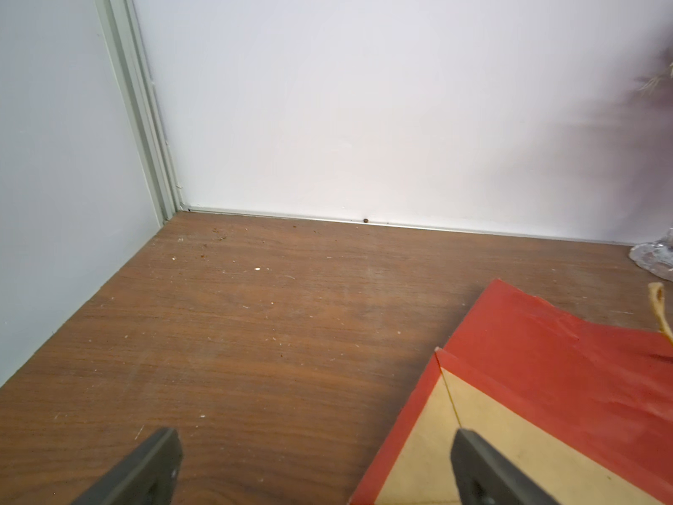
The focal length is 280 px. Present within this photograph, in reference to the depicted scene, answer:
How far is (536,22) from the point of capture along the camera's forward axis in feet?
1.231

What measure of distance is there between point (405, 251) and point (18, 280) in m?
0.413

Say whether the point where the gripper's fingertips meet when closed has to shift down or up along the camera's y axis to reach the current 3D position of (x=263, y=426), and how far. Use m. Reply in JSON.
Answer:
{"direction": "down", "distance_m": 0.056}

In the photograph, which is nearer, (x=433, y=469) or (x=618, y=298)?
(x=433, y=469)

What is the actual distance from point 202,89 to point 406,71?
278mm

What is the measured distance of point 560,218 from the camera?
1.595 ft

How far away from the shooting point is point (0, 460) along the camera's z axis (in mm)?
148

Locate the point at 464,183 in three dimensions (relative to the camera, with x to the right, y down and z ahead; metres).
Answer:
(0.194, -0.097, 0.461)

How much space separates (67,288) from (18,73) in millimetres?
194

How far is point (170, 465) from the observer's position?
82mm

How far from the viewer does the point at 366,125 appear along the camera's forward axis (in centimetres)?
41.8

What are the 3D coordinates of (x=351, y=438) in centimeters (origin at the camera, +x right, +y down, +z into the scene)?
(0.9, 11.6, 18.3)

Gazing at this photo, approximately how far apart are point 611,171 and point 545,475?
0.456 metres

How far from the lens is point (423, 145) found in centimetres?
43.4

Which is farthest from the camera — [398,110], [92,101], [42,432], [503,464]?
[398,110]

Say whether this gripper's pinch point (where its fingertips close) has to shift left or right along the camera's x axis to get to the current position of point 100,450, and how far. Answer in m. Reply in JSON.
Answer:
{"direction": "left", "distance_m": 0.141}

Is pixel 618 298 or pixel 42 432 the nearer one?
pixel 42 432

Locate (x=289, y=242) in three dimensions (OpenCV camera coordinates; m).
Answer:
(-0.064, -0.011, 0.368)

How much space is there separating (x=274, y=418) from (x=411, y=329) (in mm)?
143

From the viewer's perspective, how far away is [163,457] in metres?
0.076

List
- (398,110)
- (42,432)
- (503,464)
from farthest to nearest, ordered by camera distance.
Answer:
1. (398,110)
2. (42,432)
3. (503,464)

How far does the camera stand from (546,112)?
41.9cm

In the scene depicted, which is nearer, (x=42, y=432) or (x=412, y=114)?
(x=42, y=432)

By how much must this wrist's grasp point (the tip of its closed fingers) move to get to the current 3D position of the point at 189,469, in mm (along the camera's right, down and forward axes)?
(-81, 67, 65)

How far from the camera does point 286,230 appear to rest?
1.286 ft

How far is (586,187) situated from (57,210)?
69.4 cm

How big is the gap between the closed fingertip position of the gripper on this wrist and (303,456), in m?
0.103
